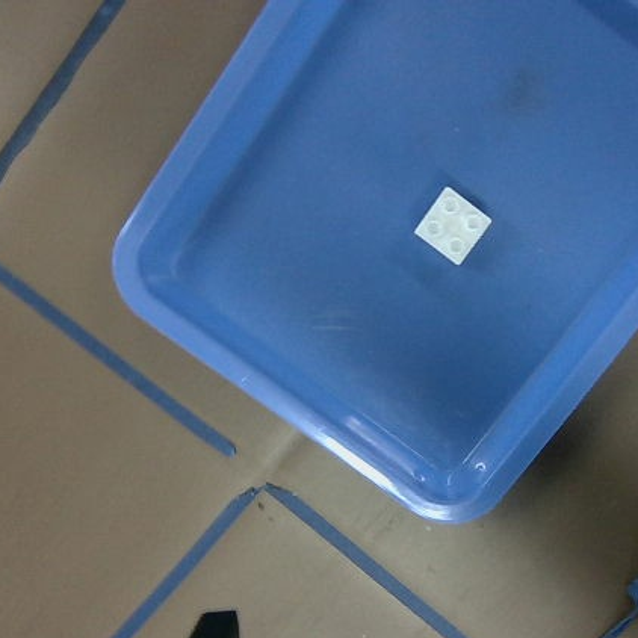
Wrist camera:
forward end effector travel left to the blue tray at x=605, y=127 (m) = 0.27
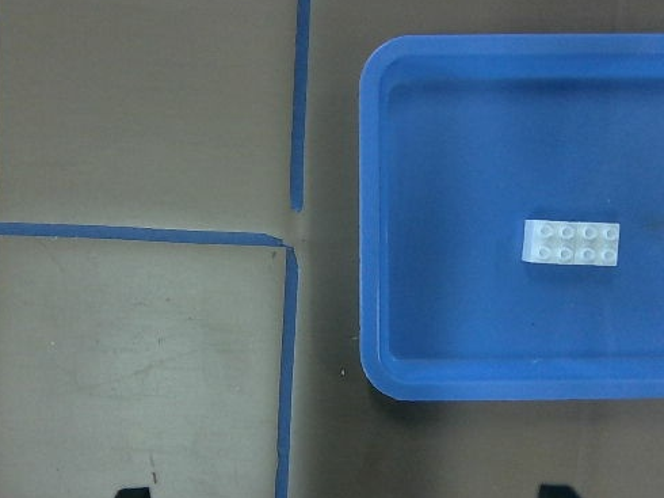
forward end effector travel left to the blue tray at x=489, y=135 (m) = 0.34
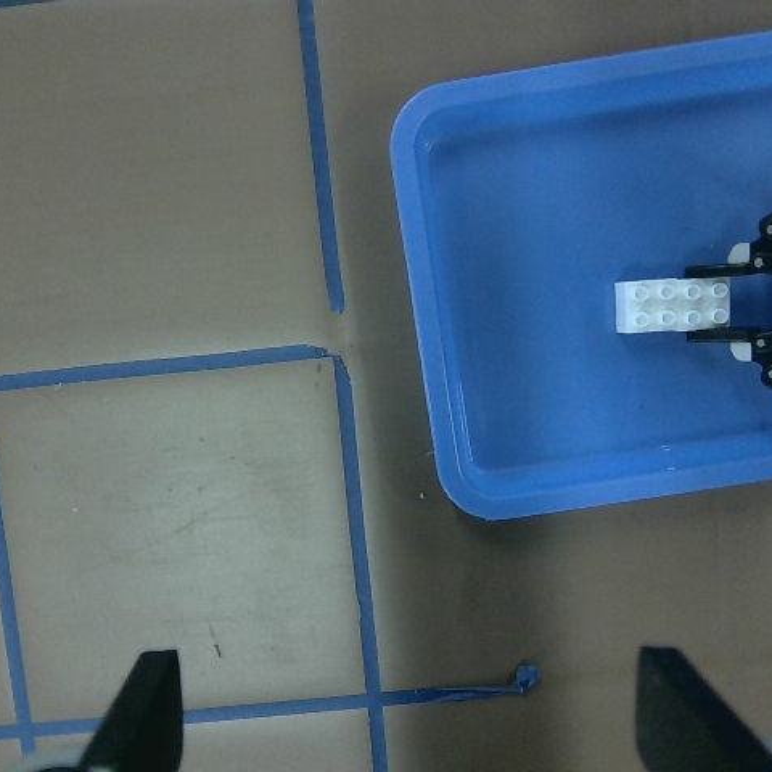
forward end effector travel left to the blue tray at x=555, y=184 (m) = 0.33
